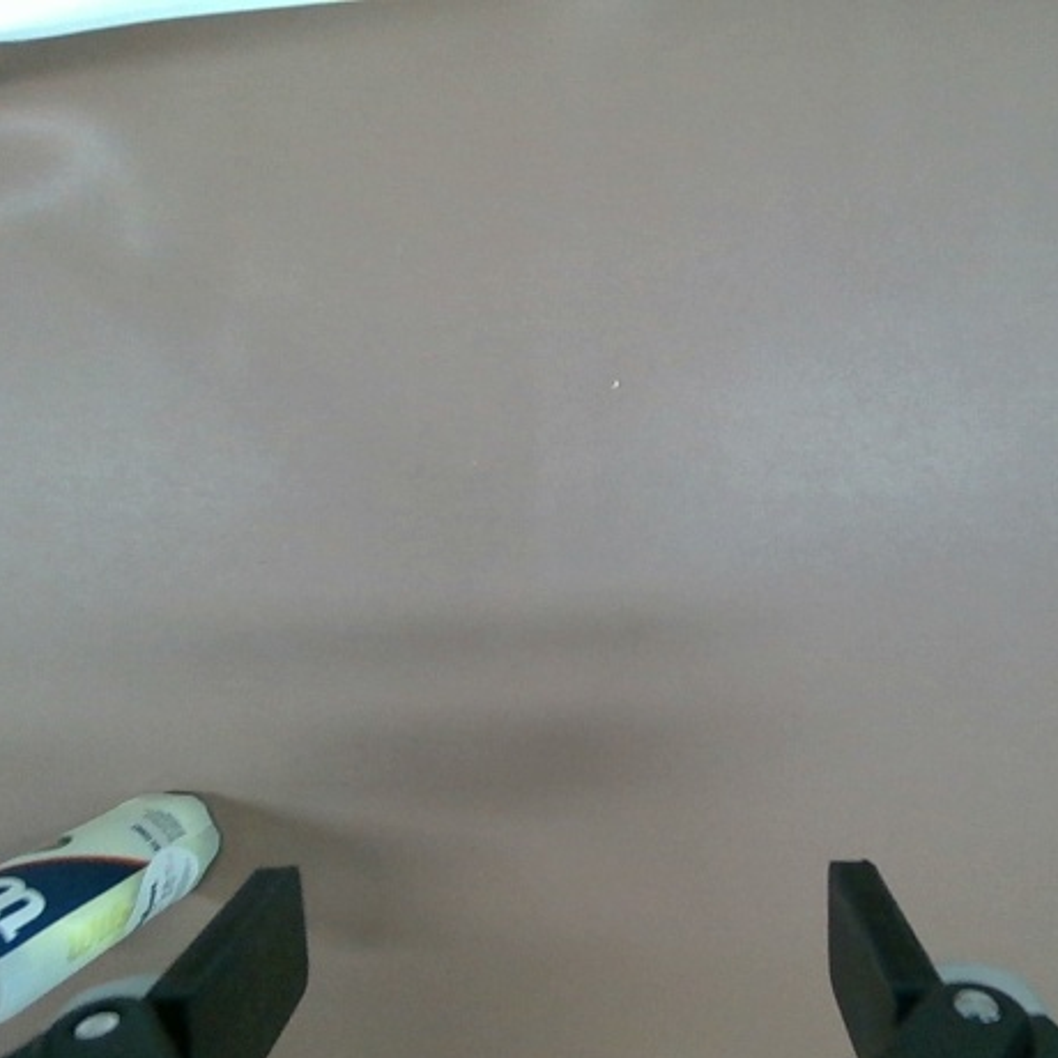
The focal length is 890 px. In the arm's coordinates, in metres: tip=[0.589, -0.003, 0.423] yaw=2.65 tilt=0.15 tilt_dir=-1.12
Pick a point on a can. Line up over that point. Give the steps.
Can: at (10, 932)
Where the gripper would land: (684, 629)
Error right in the image ≈ -0.314 m
Error up in the image ≈ -0.125 m
Image right, in the arm's axes = (cos(yaw), sin(yaw)) = (cos(2.65), sin(2.65)) = (-0.882, 0.472)
Image up, in the arm's axes = (-sin(yaw), cos(yaw)) = (-0.472, -0.882)
Move = error right * image right + error up * image up = -0.314 * (-0.882, 0.472) + (-0.125) * (-0.472, -0.882) = (0.336, -0.038) m
New position = tip + move = (0.589, -0.003) + (0.336, -0.038) = (0.925, -0.041) m
Length of the move = sqrt(0.336^2 + (-0.038)^2) = 0.338 m
Lined up already (within 0.02 m)? 0.338 >= 0.02, so no
